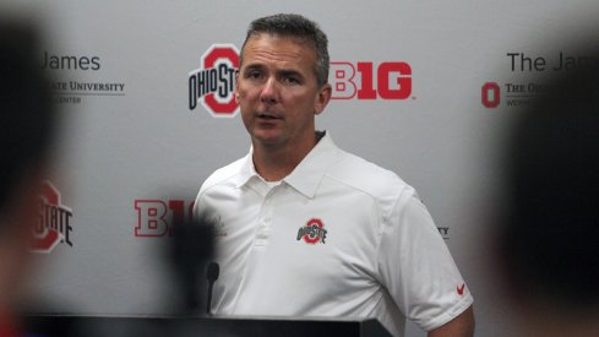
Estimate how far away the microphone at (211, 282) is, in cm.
303.5
